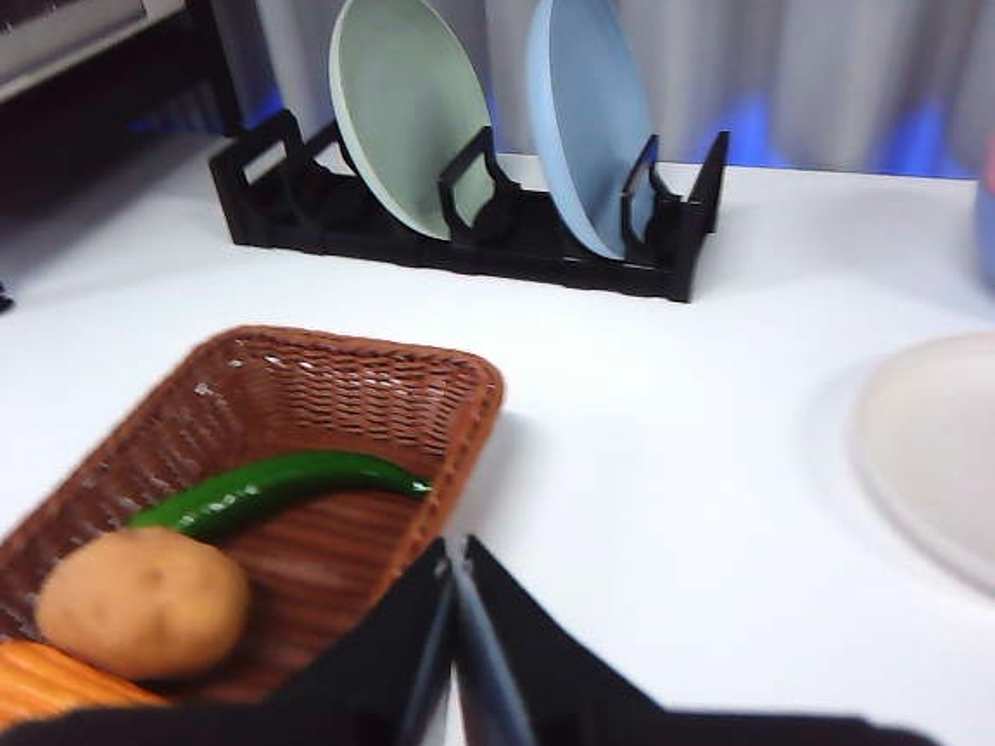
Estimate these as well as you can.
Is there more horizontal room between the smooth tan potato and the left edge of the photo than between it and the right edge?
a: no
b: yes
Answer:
a
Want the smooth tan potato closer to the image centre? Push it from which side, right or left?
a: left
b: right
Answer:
a
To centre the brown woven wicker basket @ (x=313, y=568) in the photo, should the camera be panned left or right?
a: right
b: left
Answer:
b
